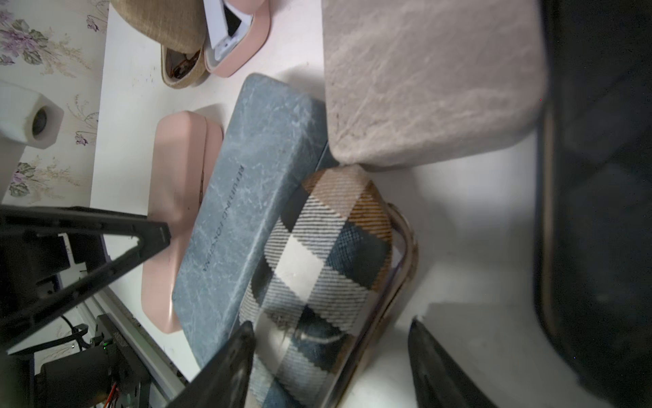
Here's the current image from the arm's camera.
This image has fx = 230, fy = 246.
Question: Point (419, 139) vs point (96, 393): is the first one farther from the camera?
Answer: No

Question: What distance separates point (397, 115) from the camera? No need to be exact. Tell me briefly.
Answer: That's 8 cm.

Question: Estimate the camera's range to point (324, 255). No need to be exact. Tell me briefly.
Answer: It's roughly 8 cm from the lens.

